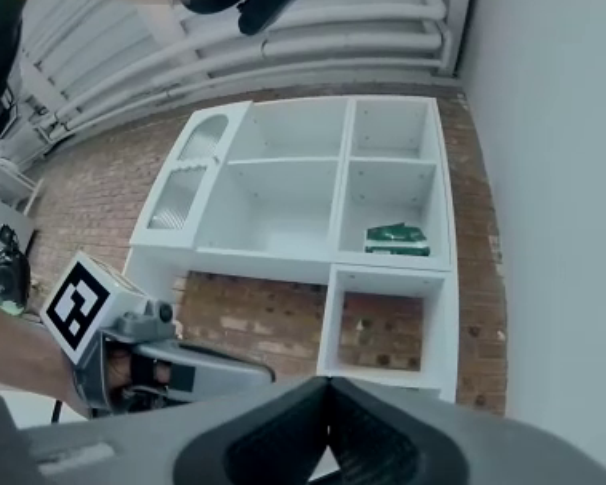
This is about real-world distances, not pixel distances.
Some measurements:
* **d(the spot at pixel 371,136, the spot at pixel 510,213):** 64.1cm
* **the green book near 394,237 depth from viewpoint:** 58.4cm
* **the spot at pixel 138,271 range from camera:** 79.4cm
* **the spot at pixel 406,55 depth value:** 119.2cm
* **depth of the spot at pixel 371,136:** 95.9cm
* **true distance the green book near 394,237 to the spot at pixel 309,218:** 41.4cm
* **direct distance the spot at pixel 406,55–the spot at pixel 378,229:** 133.3cm
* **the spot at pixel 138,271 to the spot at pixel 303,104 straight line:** 88.0cm
